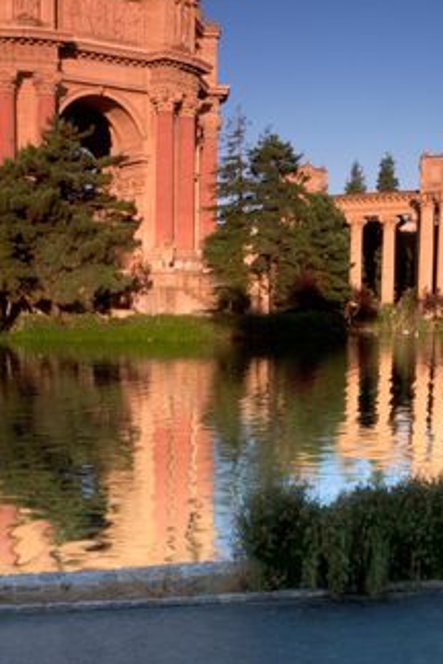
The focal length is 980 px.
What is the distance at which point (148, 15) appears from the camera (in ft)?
185

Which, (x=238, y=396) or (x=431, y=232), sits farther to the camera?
(x=431, y=232)

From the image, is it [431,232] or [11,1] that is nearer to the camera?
[11,1]

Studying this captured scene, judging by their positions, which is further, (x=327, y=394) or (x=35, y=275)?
(x=35, y=275)

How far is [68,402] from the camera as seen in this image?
20143mm

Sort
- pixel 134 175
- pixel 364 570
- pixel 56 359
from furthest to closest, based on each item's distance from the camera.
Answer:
pixel 134 175 → pixel 56 359 → pixel 364 570

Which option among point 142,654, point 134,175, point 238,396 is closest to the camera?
point 142,654

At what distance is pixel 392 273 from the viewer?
7006 cm

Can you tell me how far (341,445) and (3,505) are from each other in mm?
6306

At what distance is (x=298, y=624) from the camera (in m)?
5.77

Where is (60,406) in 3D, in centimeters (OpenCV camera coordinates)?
(-319, 149, 1939)

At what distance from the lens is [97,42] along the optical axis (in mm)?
53564

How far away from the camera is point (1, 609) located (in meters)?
5.90

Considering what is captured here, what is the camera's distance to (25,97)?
170 ft

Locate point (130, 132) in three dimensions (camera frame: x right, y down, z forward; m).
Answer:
(-5.23, -11.37, 56.91)

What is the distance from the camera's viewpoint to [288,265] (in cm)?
4824

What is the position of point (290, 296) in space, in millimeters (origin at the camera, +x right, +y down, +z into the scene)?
(3379, -1742, 48935)

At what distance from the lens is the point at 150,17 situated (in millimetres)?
56288

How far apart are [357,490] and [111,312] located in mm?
38968

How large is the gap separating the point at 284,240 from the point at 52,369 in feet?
72.1

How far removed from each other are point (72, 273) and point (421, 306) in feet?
90.5

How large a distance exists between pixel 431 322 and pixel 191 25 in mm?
21733

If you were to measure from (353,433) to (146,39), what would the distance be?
4427 cm
